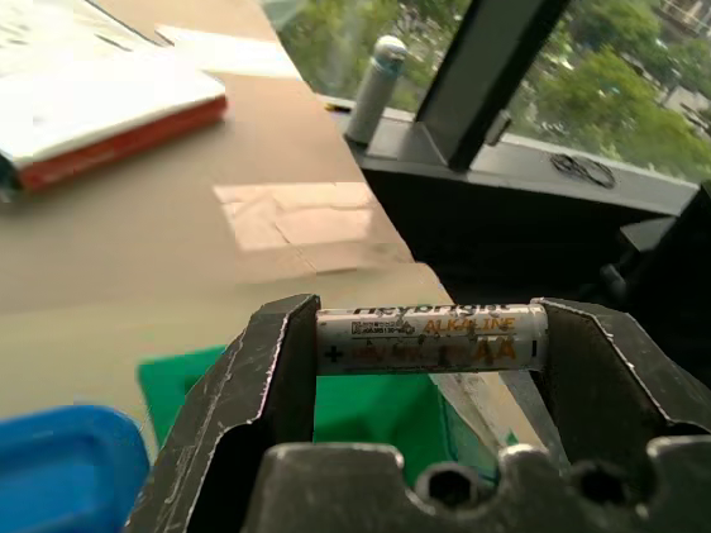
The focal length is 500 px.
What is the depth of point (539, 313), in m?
0.105
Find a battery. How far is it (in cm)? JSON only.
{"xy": [429, 337], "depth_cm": 10.5}
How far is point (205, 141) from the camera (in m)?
0.336
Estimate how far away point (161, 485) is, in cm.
6.0
